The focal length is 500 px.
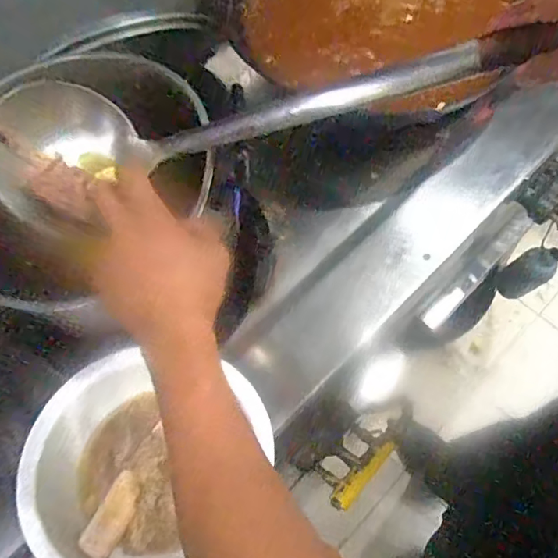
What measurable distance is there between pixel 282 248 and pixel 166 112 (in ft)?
0.69

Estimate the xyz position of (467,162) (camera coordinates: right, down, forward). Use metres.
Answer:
(0.263, -0.159, 0.692)

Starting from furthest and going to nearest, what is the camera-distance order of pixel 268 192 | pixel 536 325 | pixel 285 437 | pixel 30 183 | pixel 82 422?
pixel 536 325 > pixel 268 192 > pixel 285 437 > pixel 82 422 > pixel 30 183

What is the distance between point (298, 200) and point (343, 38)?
0.23 m

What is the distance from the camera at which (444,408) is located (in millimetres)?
1192

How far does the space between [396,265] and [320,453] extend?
26.5 centimetres

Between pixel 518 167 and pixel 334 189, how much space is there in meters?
0.26

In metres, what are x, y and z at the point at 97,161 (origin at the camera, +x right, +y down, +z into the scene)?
(-0.161, -0.102, 0.512)

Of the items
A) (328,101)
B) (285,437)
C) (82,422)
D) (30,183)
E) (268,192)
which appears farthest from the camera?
(268,192)

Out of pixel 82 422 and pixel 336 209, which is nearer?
pixel 82 422

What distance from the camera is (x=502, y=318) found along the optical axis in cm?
128.3

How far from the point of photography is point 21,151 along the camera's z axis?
490mm

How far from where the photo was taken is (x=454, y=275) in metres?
0.89

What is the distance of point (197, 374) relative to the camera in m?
0.34

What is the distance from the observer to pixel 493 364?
121.7cm

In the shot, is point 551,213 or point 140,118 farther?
point 551,213

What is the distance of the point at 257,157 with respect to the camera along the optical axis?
0.68 meters

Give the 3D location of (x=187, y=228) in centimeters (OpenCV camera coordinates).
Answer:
(-6.4, -3.4, 38.9)

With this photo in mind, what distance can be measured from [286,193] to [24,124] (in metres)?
0.30

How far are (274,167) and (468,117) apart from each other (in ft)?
0.93

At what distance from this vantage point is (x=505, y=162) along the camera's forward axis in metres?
0.68

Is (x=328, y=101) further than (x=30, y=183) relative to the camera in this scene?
No

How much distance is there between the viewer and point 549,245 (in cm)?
83.7
